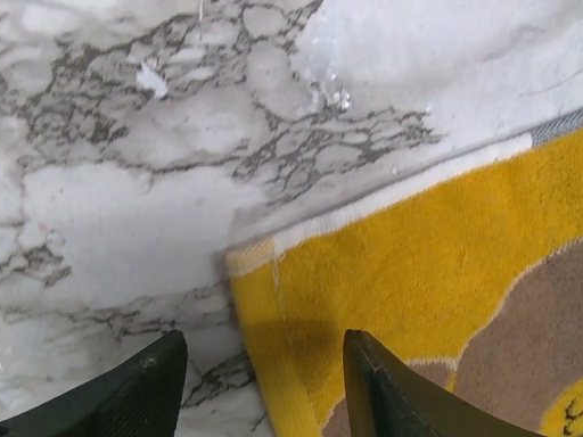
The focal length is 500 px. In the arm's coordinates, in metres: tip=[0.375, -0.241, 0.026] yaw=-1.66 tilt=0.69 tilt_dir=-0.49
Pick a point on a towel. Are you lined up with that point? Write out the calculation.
Towel: pixel (550, 268)
Going straight down, the gripper lands at: (255, 329)
Gap right in the picture ≈ 0.118 m
Gap up in the picture ≈ 0.012 m
Picture right, in the arm's axes = (cos(yaw), sin(yaw)) = (cos(-1.66), sin(-1.66)) = (-0.089, -0.996)
Picture up, in the arm's axes = (-sin(yaw), cos(yaw)) = (0.996, -0.089)
Move = gap right * picture right + gap up * picture up = 0.118 * (-0.089, -0.996) + 0.012 * (0.996, -0.089) = (0.001, -0.119) m
Goal = tip + move = (0.375, -0.241) + (0.001, -0.119) = (0.376, -0.360) m
Length of the move = sqrt(0.001^2 + (-0.119)^2) = 0.119 m
Lined up (within 0.02 m)? 0.119 >= 0.02, so no
